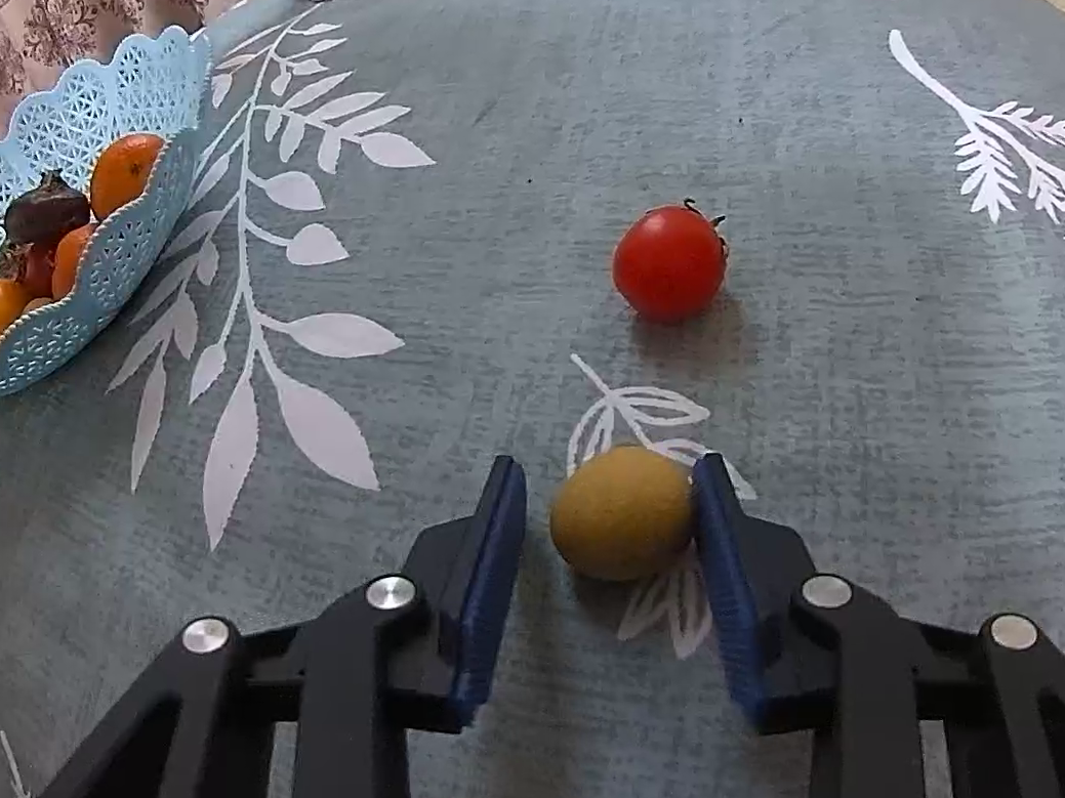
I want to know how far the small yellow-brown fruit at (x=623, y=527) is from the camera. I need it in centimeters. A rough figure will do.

The small yellow-brown fruit at (x=623, y=527) sits about 11 centimeters away.

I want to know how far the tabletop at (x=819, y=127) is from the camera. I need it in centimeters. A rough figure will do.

The tabletop at (x=819, y=127) sits about 20 centimeters away.

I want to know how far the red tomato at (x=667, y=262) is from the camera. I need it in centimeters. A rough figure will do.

The red tomato at (x=667, y=262) sits about 15 centimeters away.

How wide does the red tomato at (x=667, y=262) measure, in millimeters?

Around 27 millimeters, I'd say.

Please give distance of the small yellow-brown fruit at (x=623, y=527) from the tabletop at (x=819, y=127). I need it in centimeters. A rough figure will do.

I'd say 15 centimeters.

